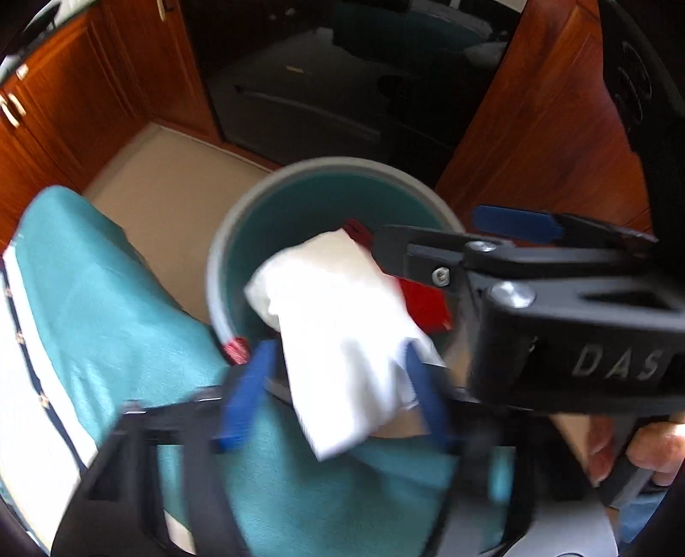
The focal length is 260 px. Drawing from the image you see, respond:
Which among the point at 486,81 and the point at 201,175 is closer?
the point at 486,81

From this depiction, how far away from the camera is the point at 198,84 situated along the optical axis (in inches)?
17.94

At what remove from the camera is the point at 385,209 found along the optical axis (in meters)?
0.27

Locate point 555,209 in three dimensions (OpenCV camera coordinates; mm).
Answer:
(319, -99, 276)

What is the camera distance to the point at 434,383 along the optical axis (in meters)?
0.09

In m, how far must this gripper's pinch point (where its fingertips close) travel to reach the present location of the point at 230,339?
0.09

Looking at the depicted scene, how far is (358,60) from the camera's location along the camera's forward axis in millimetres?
273

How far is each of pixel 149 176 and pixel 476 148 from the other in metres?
0.98

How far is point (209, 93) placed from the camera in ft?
1.58

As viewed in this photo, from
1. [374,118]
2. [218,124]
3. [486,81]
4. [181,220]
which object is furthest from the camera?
[181,220]

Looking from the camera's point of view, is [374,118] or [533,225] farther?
[374,118]

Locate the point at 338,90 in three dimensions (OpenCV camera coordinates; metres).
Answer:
(0.004, -0.291, 0.339)

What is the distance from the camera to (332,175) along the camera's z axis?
0.765 ft

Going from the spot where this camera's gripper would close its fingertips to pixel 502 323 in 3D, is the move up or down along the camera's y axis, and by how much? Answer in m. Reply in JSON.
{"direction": "up", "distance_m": 0.026}

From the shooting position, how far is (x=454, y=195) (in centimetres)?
39.6

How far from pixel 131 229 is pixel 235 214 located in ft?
2.43

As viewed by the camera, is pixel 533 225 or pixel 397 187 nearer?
pixel 533 225

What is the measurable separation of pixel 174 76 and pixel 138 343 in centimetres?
74.0

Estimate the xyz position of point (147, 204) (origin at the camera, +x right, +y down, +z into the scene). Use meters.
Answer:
(-0.625, -0.243, 0.690)

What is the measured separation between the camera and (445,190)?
0.40 m

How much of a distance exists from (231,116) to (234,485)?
0.71 meters

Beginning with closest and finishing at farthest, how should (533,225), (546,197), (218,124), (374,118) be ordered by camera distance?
(533,225) < (546,197) < (374,118) < (218,124)

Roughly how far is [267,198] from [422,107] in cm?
25.1

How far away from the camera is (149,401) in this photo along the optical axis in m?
0.11

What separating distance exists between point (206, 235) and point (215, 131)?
0.30 m

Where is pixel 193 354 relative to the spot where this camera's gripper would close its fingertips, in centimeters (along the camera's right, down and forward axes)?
(-8.5, 1.2, 0.7)

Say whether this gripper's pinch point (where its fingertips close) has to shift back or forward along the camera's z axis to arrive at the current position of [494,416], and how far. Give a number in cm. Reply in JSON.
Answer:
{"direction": "back", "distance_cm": 6.6}
